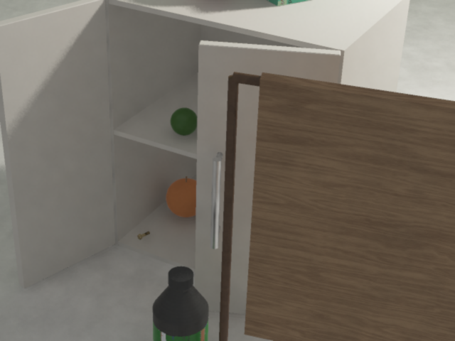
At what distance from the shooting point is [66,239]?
124.2cm

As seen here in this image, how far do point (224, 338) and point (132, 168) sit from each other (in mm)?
390

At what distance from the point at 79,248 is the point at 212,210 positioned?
296mm

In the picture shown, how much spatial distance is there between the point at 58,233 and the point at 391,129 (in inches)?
23.50

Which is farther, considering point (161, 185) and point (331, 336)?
point (161, 185)

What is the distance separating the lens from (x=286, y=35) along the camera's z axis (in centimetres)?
102.6

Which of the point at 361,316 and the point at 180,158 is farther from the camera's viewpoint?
the point at 180,158

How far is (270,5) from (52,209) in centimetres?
41.8

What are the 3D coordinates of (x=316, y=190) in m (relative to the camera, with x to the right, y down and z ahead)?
(0.090, 0.020, 0.857)

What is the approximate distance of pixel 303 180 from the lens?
856 mm

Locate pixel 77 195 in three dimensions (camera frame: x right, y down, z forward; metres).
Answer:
(-0.217, 0.036, 1.223)

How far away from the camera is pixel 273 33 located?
1.031 m

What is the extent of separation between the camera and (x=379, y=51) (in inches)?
44.08

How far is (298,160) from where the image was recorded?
84.7 centimetres

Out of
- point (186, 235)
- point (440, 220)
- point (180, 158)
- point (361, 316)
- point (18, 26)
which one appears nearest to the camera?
point (440, 220)

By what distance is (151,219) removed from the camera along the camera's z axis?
1.377 metres

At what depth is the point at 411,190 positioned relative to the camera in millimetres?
826
